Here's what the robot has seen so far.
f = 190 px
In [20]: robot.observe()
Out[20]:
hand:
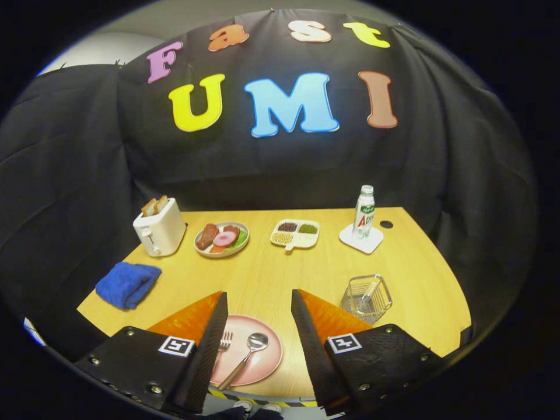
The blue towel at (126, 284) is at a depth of 13 in.
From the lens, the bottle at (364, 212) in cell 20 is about 21 in away.
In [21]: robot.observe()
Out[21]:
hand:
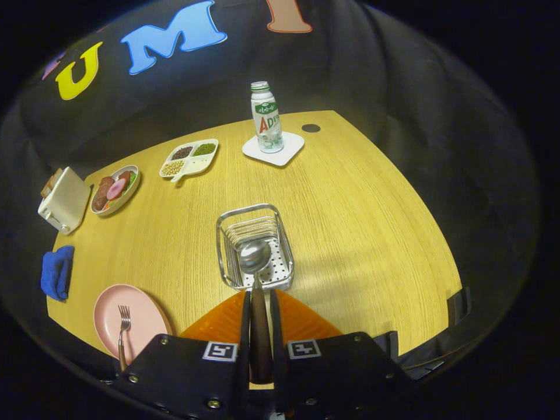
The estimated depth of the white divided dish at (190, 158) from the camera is 17 in.
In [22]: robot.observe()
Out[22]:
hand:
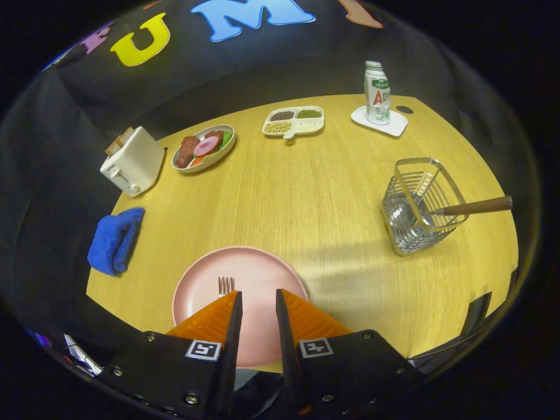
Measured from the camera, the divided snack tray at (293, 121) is 17 in away.
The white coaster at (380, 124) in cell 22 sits 14 in from the camera.
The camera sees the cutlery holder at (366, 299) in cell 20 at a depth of 14 in.
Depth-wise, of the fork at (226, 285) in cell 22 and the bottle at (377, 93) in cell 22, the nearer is the fork.
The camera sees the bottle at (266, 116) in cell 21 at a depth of 14 in.
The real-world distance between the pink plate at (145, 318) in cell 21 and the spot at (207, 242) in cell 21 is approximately 8 in.
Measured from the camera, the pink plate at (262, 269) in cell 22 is 10 in away.
